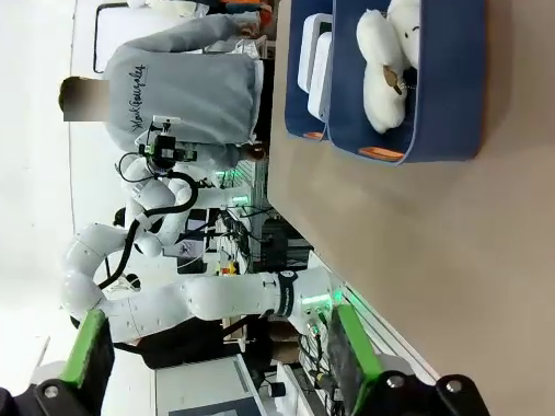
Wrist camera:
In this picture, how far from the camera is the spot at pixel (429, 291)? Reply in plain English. The depth is 461 mm.
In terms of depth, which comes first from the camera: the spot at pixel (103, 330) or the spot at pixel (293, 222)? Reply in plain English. the spot at pixel (103, 330)
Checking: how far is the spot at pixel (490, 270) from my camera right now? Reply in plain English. About 361 mm from the camera.
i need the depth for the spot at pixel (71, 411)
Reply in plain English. Maybe 80 mm.
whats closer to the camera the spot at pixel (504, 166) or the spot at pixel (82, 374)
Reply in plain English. I'd say the spot at pixel (82, 374).
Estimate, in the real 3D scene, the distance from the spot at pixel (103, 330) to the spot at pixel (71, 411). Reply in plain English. Roughly 44 mm.
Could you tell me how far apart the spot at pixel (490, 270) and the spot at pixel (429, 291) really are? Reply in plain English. 111 mm
